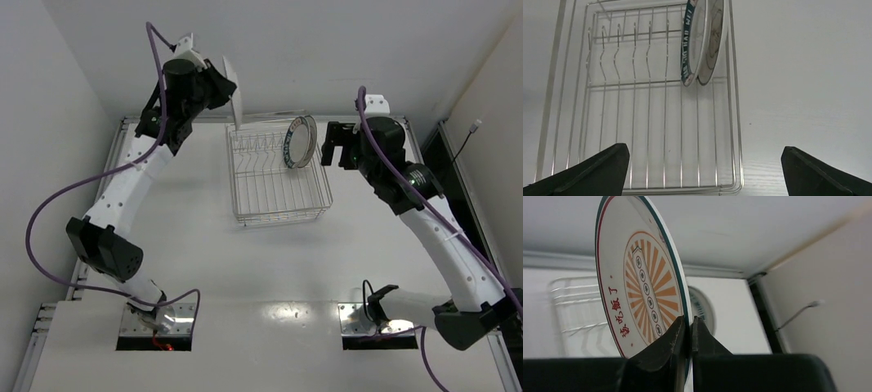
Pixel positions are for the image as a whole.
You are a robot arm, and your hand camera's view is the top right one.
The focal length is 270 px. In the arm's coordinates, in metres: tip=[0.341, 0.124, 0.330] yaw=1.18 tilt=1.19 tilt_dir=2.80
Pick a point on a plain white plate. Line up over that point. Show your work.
Plain white plate: at (714, 23)
Where the gripper would land: (732, 188)
Offset right in the image ≈ -0.009 m
Offset up in the image ≈ 0.224 m
Image right, in the arm's axes = (cos(yaw), sin(yaw)) = (cos(1.18), sin(1.18)) = (0.381, 0.925)
Image up, in the arm's axes = (-sin(yaw), cos(yaw)) = (-0.925, 0.381)
Move = offset right × image right + offset up × image up = -0.009 × (0.381, 0.925) + 0.224 × (-0.925, 0.381) = (-0.211, 0.077) m
Goal = tip + move = (0.341, 0.124) + (-0.211, 0.077) = (0.130, 0.201) m
Length of the move = √((-0.211)² + 0.077²) = 0.225 m
Lined up to begin with (within 0.02 m)? 0.225 ≥ 0.02, so no
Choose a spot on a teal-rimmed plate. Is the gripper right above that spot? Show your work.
Teal-rimmed plate: at (689, 33)
Where the gripper would land: (732, 188)
Offset right in the image ≈ -0.066 m
Offset up in the image ≈ 0.277 m
Image right, in the arm's axes = (cos(yaw), sin(yaw)) = (cos(1.18), sin(1.18)) = (0.381, 0.925)
Image up, in the arm's axes = (-sin(yaw), cos(yaw)) = (-0.925, 0.381)
Move = offset right × image right + offset up × image up = -0.066 × (0.381, 0.925) + 0.277 × (-0.925, 0.381) = (-0.281, 0.044) m
Goal = tip + move = (0.341, 0.124) + (-0.281, 0.044) = (0.060, 0.168) m
Length of the move = √((-0.281)² + 0.044²) = 0.284 m
Lined up (within 0.02 m)? 0.284 ≥ 0.02, so no
